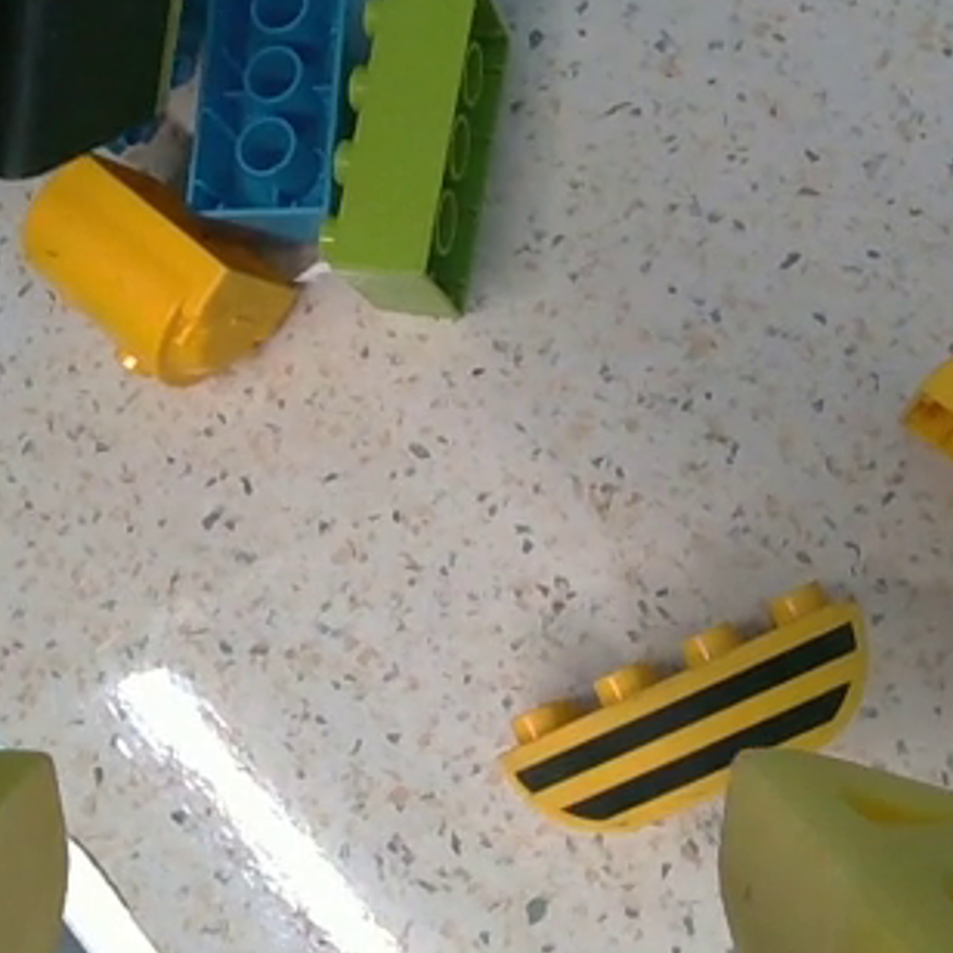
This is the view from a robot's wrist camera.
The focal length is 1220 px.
If the yellow-and-black striped brick @ (694,710) is the target, which direction of camera turn would correct the aim, right or left? right
If this shot were printed on clear film and looked at from the back, would the orange brick @ (156,270) appear on the left or right of the yellow-and-black striped brick @ (694,710)? right
After exchanging the two side halves of this picture, would the left half contain the orange brick @ (156,270)? no
